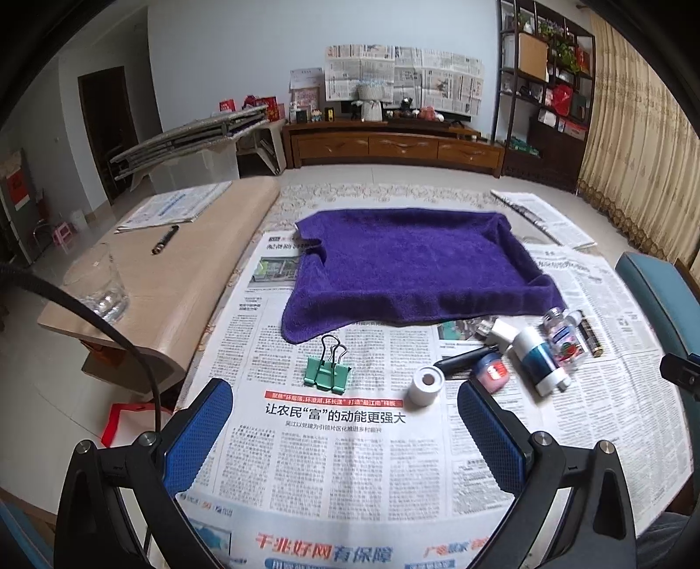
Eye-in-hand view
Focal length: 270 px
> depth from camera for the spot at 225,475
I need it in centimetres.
Approximately 19.2 cm.
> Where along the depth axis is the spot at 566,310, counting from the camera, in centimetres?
28.8 cm or so.
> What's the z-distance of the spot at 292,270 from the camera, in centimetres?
Roughly 38.0 cm from the viewpoint.
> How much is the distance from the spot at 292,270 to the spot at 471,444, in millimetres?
They're about 315 mm apart.
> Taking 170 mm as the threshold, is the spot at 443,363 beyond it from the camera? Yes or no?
Yes.
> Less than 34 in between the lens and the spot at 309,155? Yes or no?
No.
